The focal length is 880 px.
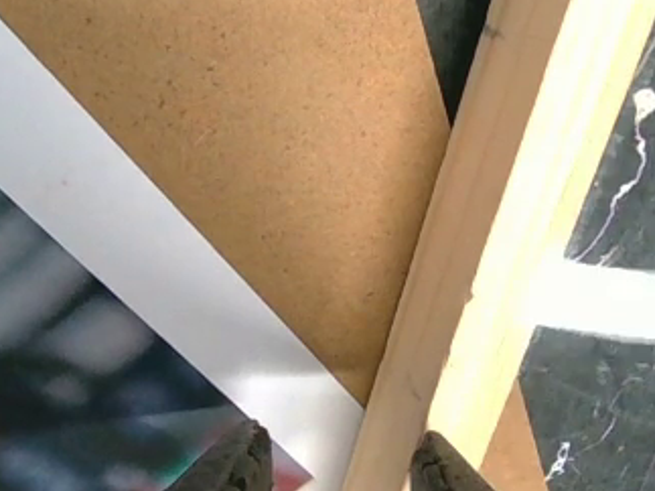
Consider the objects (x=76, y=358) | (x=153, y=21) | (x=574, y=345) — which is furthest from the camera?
(x=574, y=345)

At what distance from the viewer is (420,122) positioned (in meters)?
0.143

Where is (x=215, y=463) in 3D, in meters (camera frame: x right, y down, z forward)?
(-0.015, 0.030, 0.120)

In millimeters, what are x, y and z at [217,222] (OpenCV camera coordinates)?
(-17, -3, 141)

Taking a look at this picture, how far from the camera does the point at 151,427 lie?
0.154 meters

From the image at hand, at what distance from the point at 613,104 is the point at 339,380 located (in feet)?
0.223

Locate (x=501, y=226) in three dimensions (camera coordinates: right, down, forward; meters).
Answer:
(0.027, -0.003, 0.138)

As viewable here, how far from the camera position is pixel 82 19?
121 mm

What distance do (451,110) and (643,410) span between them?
9.4cm

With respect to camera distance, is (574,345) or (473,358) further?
(574,345)

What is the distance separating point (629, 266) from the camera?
17.5 cm

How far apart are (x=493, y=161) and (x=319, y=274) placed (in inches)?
1.39

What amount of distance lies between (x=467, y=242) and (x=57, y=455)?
0.080 metres

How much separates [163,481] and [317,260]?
0.170 ft

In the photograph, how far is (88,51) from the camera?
12.3 cm

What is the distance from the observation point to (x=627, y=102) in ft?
0.512

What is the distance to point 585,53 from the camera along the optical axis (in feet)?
0.428

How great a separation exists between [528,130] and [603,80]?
0.045 ft

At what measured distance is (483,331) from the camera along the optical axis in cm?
14.5

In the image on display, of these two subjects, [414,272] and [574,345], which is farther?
[574,345]

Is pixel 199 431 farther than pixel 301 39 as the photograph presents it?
Yes

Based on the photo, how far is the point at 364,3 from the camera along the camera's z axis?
131mm

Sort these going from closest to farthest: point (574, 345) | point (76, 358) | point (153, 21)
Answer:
point (153, 21) < point (76, 358) < point (574, 345)
